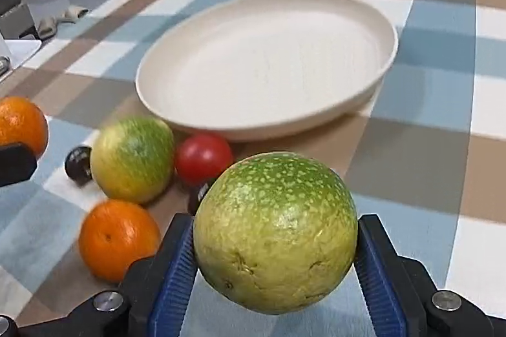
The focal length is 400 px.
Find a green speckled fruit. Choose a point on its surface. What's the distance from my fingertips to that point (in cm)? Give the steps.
Where the fingertips would meet: pixel (279, 238), depth ≈ 12.9 cm
Green speckled fruit: pixel (274, 232), depth ≈ 9.6 cm
Forward = object depth - fingertip depth = 9.6 - 12.9 = -3.3 cm
Right of the fingertips ≈ -0.1 cm
Down from the fingertips ≈ -1.1 cm
Distance = √(forward² + right² + down²) = √((-3.3)² + (-0.1)² + (-1.1)²) = 3.5 cm
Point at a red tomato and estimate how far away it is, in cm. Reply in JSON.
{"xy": [202, 158], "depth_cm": 20.9}
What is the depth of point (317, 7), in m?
0.351
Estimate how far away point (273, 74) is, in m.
0.299
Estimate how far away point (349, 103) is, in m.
0.227
